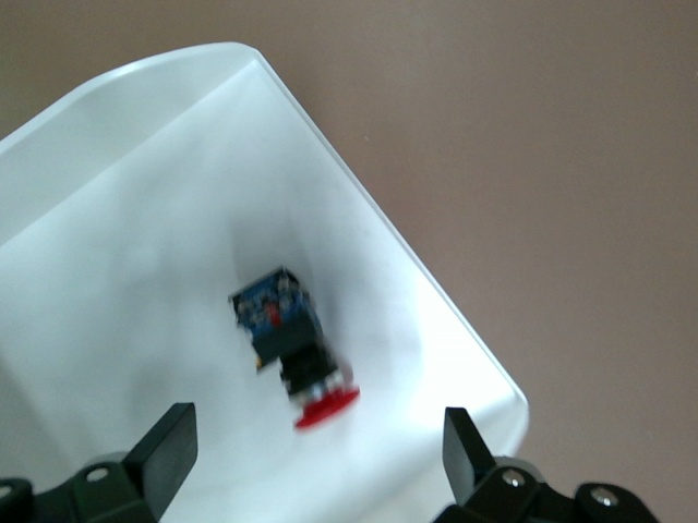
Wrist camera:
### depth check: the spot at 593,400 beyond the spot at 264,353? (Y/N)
Y

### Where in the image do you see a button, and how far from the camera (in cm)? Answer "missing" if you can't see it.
286,343, 21 cm

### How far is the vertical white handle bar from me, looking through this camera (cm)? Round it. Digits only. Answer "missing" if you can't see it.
missing

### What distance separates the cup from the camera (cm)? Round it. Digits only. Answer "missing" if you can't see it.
missing

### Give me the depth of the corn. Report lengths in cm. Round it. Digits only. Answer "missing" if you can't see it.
missing

